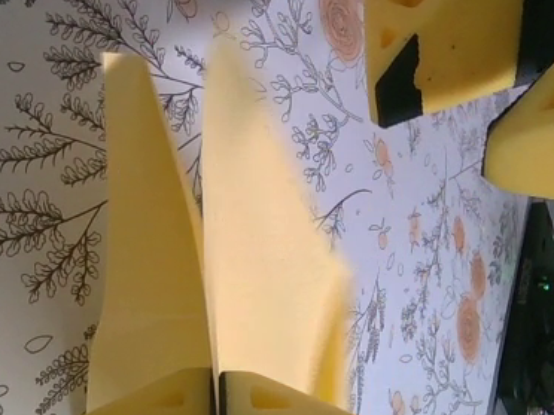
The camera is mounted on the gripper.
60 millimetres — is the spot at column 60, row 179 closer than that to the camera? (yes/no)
no
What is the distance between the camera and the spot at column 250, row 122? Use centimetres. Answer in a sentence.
The spot at column 250, row 122 has a depth from the camera of 20.2 centimetres.
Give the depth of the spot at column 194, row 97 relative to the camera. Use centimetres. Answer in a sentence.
The spot at column 194, row 97 lies at roughly 17.9 centimetres from the camera.
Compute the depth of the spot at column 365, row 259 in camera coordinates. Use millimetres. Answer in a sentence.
From the viewpoint of this photo, the spot at column 365, row 259 is 263 millimetres away.
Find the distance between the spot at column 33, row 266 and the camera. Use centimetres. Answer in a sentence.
Measured from the camera, the spot at column 33, row 266 is 12.8 centimetres away.
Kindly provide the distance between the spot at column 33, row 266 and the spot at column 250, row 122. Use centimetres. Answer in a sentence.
The Euclidean distance from the spot at column 33, row 266 to the spot at column 250, row 122 measures 9.7 centimetres.
